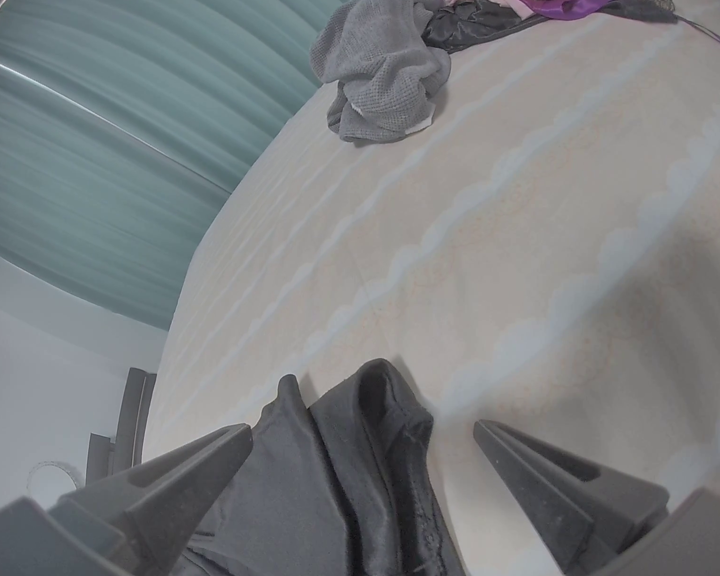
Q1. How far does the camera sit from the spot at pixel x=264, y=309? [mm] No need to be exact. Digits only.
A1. 246

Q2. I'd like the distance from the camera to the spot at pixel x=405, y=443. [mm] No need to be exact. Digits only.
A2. 90

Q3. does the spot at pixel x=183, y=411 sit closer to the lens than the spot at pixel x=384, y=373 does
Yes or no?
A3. No.

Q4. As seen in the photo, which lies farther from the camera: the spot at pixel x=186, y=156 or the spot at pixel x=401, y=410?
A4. spot at pixel x=186, y=156

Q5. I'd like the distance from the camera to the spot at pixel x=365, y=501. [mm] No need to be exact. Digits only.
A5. 85

